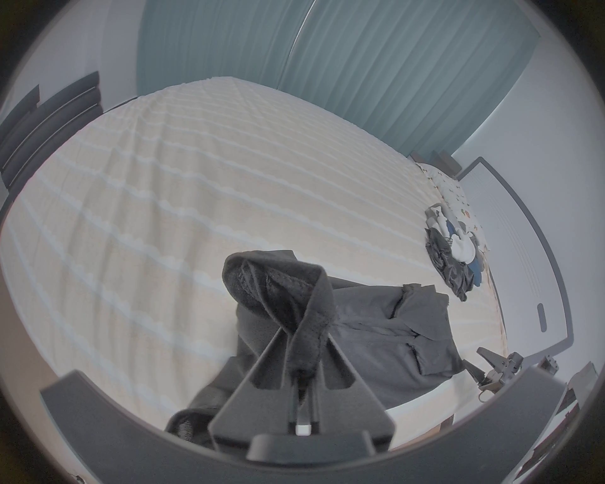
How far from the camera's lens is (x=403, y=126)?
109.0 centimetres

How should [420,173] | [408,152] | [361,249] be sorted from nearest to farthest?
[361,249], [420,173], [408,152]

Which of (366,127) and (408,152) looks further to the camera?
(408,152)

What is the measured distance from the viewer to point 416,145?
1209 mm

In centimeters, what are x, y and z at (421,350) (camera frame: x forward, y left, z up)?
(22.6, -22.2, -20.2)

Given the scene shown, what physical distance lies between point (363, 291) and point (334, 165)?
1.212 feet

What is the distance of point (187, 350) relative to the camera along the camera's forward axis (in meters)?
0.13

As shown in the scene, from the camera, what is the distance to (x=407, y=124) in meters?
1.06

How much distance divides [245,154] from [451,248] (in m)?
0.62

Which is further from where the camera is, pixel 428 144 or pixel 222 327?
pixel 428 144

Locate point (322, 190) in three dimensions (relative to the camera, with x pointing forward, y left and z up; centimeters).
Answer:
(35.9, -4.6, 11.6)

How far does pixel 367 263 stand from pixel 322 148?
1.313 feet

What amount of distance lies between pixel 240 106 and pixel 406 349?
837 mm

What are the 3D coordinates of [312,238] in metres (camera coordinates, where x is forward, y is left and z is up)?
(0.279, -0.017, 0.007)

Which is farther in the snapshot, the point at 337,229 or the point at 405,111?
the point at 405,111

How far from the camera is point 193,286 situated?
171 millimetres

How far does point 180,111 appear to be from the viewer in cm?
34.1

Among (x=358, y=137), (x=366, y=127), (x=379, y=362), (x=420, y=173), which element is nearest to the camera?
(x=379, y=362)

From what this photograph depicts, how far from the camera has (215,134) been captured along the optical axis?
33.0cm

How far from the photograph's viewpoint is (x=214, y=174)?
26.8cm

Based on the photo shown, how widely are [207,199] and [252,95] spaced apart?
734 millimetres

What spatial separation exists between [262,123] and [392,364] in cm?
68.0

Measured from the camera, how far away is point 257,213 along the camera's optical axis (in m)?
0.26
